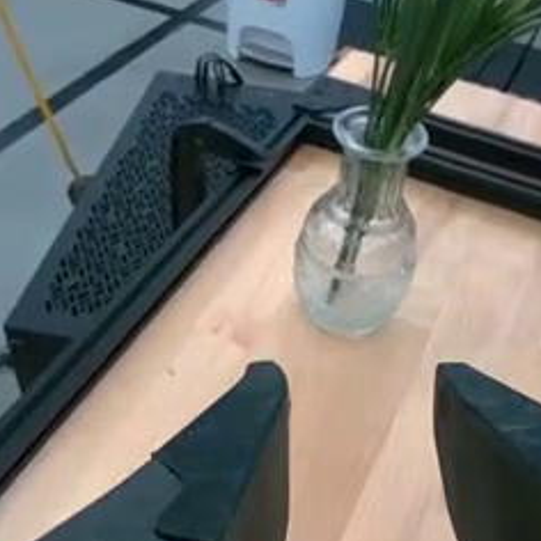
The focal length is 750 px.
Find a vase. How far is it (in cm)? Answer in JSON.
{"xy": [361, 237], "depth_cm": 41.5}
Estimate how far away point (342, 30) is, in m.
2.727
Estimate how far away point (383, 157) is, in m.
0.378
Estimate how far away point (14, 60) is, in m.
2.583
